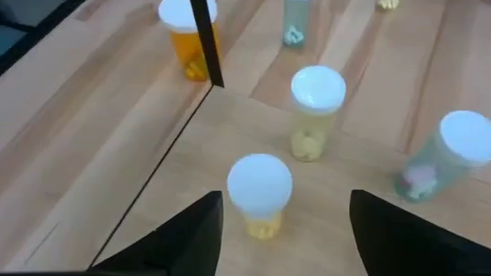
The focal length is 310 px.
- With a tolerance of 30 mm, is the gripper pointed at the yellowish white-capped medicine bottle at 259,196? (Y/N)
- Y.
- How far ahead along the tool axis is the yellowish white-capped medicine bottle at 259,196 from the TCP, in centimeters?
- 1.2 cm.
